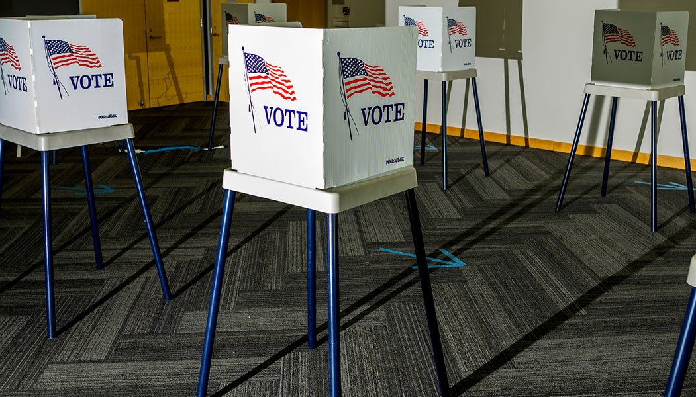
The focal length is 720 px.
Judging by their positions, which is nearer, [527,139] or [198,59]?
[527,139]

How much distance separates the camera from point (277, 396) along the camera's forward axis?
7.36 feet

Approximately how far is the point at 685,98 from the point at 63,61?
448 cm

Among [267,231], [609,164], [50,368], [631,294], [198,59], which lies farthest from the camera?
[198,59]

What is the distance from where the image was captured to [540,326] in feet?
9.09

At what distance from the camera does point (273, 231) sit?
3895 mm

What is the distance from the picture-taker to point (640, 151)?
563 centimetres

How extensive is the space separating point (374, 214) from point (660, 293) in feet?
5.50

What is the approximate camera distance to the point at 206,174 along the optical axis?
5212 millimetres

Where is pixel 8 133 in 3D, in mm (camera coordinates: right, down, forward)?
(-1243, -236, 2634)

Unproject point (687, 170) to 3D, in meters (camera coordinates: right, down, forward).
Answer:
(1.97, -0.16, 4.17)

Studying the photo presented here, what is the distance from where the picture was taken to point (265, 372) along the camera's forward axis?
239 centimetres

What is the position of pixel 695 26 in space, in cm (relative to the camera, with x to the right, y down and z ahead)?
(250, -124, 519)

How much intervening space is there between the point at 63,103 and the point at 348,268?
1460 mm

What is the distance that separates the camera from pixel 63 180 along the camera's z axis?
4.96 metres

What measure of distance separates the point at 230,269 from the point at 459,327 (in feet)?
3.76

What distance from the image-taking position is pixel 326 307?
2.91m

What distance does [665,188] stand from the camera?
15.9 ft

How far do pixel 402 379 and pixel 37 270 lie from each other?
6.19ft

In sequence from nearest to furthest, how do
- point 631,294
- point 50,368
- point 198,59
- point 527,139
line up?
point 50,368 < point 631,294 < point 527,139 < point 198,59

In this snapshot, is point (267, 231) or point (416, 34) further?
point (267, 231)

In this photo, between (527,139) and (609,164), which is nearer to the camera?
(609,164)

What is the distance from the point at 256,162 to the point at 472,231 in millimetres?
2226
